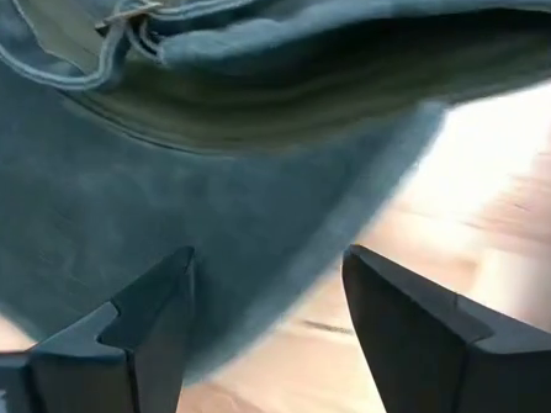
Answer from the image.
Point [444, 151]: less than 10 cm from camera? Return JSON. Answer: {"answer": false}
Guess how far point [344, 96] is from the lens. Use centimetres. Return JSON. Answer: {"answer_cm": 10.6}
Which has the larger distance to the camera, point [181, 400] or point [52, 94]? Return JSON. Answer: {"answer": "point [181, 400]"}
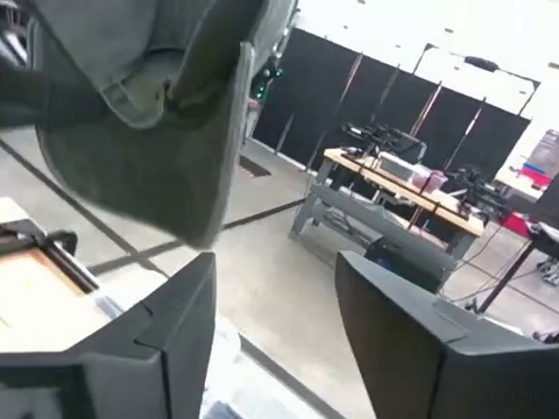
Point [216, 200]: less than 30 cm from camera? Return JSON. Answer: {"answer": true}
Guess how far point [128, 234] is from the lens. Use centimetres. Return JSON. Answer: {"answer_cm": 238.1}
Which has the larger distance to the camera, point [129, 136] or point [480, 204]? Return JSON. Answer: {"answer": "point [480, 204]"}
